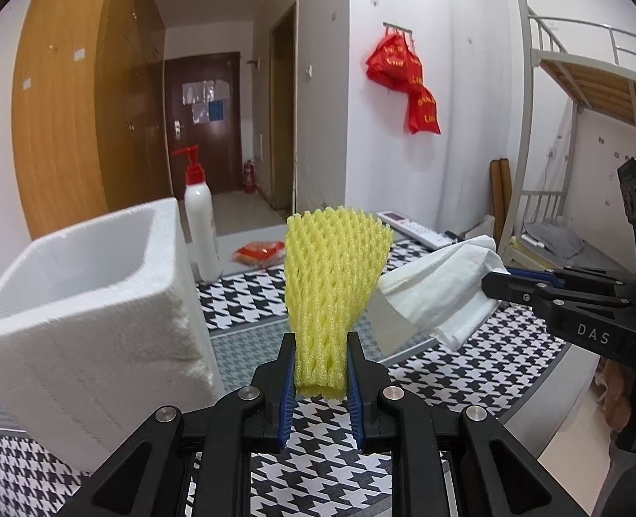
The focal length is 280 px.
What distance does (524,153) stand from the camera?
980 millimetres

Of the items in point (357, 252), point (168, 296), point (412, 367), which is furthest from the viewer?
point (412, 367)

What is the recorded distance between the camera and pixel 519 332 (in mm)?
286

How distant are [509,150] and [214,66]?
355.8 centimetres

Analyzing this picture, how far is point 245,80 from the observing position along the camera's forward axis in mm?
3061

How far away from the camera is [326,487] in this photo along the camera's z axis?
152 millimetres

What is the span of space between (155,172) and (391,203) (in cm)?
231.6

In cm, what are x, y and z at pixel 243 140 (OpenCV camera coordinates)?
(-102.6, -163.8, 346.9)

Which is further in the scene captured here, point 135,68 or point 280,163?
point 280,163

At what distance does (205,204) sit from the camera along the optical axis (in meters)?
0.350

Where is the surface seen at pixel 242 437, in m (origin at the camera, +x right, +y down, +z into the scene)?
(-0.020, 0.047, 0.059)

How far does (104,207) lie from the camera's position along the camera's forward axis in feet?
3.464

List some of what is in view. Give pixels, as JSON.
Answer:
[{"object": "yellow foam net sleeve", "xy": [333, 285]}, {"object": "open white foam box", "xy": [77, 298]}, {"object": "bunk bed", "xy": [594, 93]}]

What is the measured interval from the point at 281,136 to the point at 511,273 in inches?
107.96

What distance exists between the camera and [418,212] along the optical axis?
5.672ft

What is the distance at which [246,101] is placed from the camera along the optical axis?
3.215 metres

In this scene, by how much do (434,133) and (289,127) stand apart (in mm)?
1574
